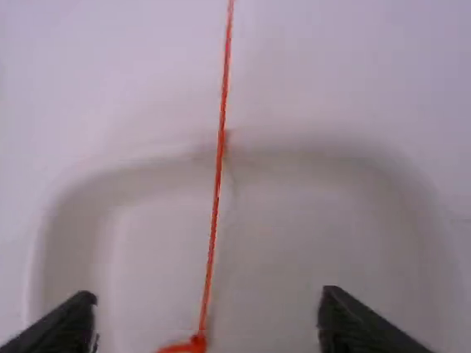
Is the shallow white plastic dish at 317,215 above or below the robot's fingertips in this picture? above
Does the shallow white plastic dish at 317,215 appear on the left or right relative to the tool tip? right
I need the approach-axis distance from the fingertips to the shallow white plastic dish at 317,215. 7.4 centimetres
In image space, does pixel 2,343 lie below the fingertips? yes
